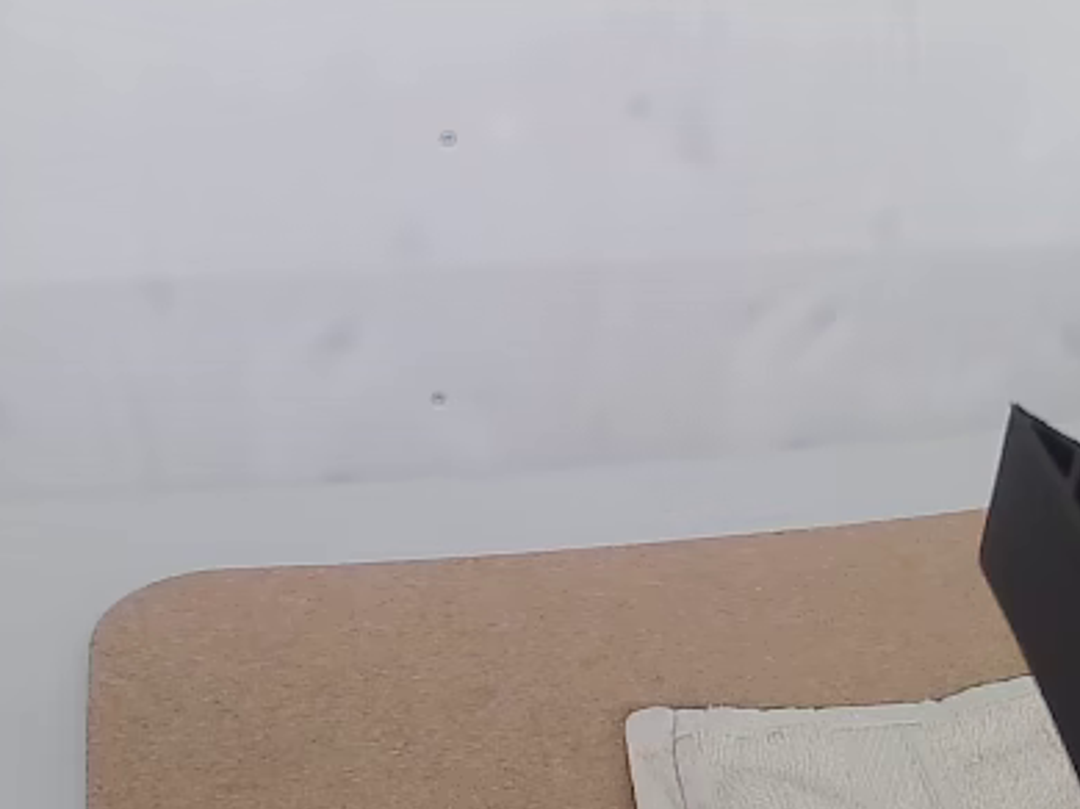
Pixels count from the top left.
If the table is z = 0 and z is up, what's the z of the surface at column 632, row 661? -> 0.0 cm
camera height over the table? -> 30.6 cm
